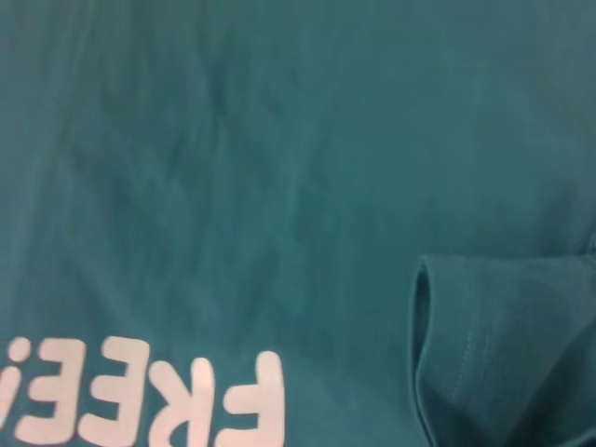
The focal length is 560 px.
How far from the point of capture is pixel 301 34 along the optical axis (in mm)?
336

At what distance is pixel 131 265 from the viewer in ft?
1.039

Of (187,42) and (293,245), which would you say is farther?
(187,42)

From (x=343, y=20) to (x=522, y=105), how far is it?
0.384ft

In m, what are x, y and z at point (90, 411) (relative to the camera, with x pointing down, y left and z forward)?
(0.096, 0.110, 0.294)

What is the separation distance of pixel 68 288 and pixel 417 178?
0.205 meters

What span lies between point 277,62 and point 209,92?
0.148 feet

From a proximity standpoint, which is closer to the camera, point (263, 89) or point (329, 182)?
point (329, 182)

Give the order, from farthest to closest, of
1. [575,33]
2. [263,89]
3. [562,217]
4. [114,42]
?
[114,42] → [263,89] → [575,33] → [562,217]

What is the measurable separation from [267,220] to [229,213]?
2.4 cm

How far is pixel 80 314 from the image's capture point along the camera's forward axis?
317mm

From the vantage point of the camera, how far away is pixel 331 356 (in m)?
0.262

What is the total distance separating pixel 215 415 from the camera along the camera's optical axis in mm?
271

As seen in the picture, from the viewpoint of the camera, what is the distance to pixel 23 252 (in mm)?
345

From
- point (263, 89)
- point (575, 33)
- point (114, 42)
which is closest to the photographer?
point (575, 33)

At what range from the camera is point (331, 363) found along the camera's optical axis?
0.855ft

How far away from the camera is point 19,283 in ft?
1.111

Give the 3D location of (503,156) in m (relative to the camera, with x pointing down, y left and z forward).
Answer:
(-0.033, -0.095, 0.269)

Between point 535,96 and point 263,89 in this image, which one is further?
point 263,89

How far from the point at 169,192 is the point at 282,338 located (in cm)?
11.3

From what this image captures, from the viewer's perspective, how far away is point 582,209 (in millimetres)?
249

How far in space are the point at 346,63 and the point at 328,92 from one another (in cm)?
2.0

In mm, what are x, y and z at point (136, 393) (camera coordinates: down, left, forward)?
(85, 85, 288)
